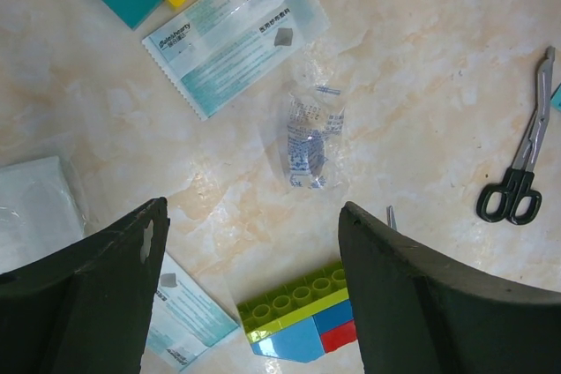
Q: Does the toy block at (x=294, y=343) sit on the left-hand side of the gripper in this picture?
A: No.
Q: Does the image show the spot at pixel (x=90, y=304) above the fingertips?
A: No.
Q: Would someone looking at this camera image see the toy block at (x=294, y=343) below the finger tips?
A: Yes.
